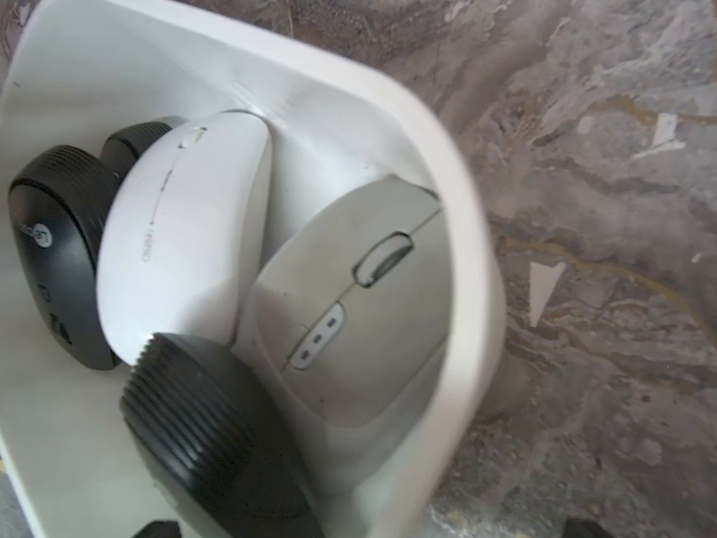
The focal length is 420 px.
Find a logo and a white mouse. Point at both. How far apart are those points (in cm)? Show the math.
Logo: at (44, 236), depth ~ 16.4 cm
White mouse: at (184, 225), depth ~ 13.7 cm
Difference in the image plane ~ 6.7 cm
Depth difference = 16.4 - 13.7 = 2.7 cm
Straight-line distance = sqrt(difference in the image plane**2 + depth difference**2) = sqrt(6.7**2 + 2.7**2) = 7.2 cm
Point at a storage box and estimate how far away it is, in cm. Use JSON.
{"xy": [14, 149], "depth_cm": 19.1}
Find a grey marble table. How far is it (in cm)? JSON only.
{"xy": [706, 196], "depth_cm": 10.9}
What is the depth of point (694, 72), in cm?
11.2
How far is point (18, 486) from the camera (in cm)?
14.9
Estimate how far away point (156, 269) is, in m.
0.136
